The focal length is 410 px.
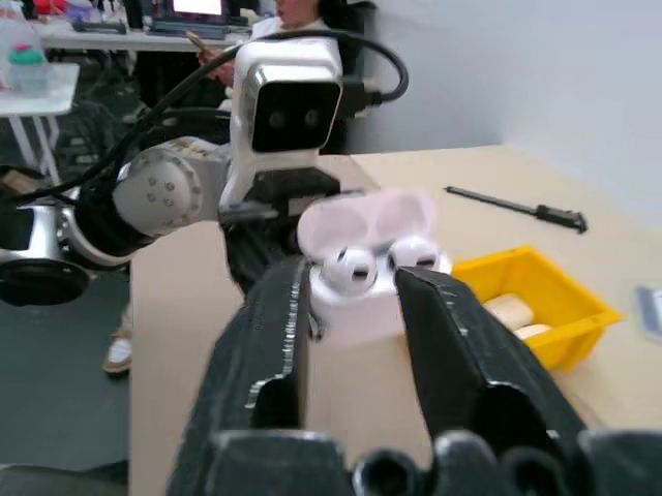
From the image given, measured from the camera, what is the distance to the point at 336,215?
136mm

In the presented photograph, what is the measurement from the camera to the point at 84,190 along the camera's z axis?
0.290m

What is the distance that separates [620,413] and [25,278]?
0.505 meters

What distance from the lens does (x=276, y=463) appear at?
0.047 metres

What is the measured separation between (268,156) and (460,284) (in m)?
0.146

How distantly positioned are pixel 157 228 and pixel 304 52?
0.175 meters

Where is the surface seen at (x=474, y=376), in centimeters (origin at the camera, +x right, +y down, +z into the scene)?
(2.2, 2.0, 6.1)

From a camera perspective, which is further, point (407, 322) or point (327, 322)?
point (327, 322)

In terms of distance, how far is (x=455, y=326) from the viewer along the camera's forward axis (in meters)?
0.069

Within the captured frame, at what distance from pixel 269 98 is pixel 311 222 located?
0.076 meters

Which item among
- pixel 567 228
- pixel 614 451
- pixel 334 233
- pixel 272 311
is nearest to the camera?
pixel 614 451

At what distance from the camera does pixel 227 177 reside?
0.852ft

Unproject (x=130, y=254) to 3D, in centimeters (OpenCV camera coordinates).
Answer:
(-15.4, 0.6, 32.1)

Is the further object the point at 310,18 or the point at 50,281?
the point at 310,18

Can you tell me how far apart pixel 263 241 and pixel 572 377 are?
0.369 metres

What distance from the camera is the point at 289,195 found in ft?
0.616

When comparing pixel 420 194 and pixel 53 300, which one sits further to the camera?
pixel 53 300

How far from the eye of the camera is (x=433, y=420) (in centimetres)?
7.2

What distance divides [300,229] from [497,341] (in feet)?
0.263

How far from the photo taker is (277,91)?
179 mm

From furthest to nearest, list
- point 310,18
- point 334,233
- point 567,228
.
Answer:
point 310,18 > point 567,228 > point 334,233

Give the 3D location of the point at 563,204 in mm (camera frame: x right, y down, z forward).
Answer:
(407, -75, 696)

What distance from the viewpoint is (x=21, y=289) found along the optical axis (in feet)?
0.971
